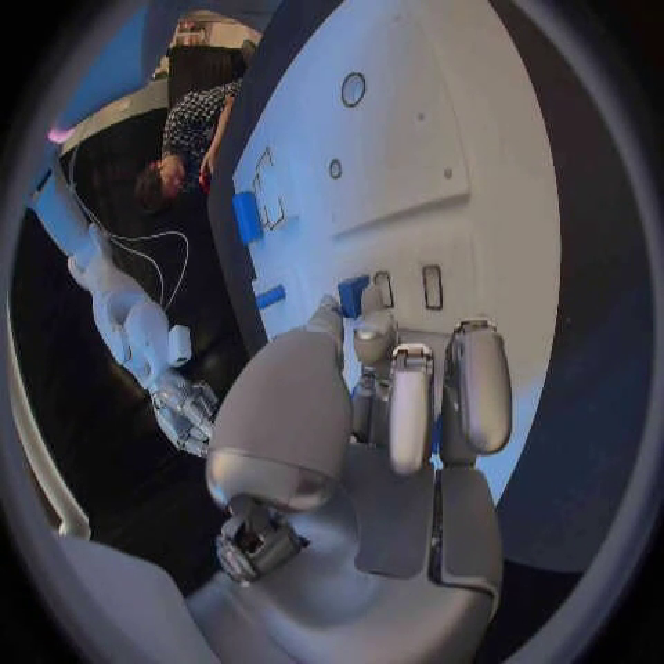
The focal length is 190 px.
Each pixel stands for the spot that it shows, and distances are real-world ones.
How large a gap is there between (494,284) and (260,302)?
222 mm

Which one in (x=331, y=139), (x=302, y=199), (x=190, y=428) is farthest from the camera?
(x=190, y=428)

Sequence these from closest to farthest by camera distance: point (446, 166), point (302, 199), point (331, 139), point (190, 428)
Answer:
point (446, 166) < point (331, 139) < point (302, 199) < point (190, 428)

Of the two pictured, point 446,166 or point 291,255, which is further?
point 291,255

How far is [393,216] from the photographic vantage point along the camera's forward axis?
114 millimetres

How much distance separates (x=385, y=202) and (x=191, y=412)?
1.046 feet

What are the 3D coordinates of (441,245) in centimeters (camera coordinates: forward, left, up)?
(9.6, -6.3, 4.1)

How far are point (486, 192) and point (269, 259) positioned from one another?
0.835 ft

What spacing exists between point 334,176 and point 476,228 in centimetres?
10.6

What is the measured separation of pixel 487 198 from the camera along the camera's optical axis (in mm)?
71

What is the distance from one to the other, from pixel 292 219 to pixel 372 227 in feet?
0.313

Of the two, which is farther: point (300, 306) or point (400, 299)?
point (300, 306)

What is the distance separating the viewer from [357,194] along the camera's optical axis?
12.0cm

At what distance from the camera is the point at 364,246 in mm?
136

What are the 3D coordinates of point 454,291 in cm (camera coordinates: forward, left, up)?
(9.8, -7.1, 2.0)

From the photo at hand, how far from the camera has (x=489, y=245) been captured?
3.11 inches

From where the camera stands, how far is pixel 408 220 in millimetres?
107

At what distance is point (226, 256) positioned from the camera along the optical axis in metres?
0.430

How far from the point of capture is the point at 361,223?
126 millimetres

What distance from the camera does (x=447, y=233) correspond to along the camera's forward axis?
92mm

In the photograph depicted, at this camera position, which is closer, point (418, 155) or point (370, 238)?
point (418, 155)

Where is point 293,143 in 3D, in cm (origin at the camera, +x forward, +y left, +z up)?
(14.4, 4.0, 14.7)
